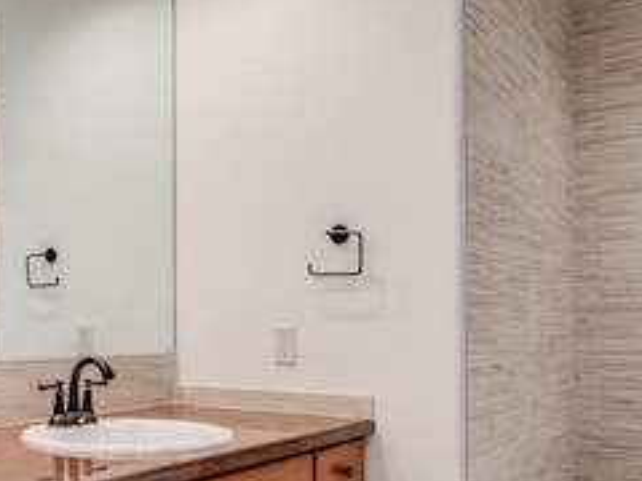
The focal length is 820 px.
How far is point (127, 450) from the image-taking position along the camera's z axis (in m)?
1.54

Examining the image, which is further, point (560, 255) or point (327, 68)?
point (560, 255)

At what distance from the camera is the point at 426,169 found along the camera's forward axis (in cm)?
222

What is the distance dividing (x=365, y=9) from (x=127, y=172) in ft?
2.66

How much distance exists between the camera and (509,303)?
2547 millimetres

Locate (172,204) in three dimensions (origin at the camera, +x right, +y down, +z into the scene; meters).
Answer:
(-0.47, -0.11, 2.54)

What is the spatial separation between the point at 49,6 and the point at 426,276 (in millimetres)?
1270

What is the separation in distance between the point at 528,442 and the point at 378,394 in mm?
698

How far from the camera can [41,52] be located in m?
2.20

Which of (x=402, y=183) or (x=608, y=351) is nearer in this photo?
(x=402, y=183)

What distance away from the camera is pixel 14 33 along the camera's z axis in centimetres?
209

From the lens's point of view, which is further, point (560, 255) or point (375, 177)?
point (560, 255)

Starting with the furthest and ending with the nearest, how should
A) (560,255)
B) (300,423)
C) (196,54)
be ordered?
(560,255)
(196,54)
(300,423)

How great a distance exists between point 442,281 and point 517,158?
65cm

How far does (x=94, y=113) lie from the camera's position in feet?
7.84

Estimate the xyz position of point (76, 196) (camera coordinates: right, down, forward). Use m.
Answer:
(-0.70, -0.13, 2.27)

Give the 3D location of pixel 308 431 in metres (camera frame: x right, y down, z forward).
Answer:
(-0.03, 0.45, 1.94)

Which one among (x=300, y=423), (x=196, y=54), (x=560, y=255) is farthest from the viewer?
(x=560, y=255)

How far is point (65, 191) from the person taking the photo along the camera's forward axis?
2240 mm

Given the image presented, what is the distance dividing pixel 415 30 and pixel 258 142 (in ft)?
1.68

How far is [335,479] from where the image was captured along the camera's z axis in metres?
2.06

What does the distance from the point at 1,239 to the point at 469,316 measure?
120cm

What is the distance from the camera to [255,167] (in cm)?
244
